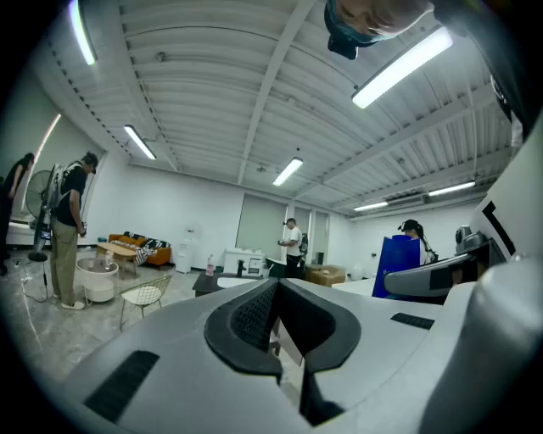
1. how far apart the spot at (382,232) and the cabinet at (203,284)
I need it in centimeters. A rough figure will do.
About 527 centimeters apart.
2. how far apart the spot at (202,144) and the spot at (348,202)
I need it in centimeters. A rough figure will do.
About 438 centimeters apart.
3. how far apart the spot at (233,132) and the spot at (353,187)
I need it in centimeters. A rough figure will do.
About 315 centimeters apart.
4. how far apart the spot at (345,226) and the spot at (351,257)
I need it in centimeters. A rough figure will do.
About 130 centimeters apart.
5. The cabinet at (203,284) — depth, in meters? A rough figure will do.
Around 0.85 meters.
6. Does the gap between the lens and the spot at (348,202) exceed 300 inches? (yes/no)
No
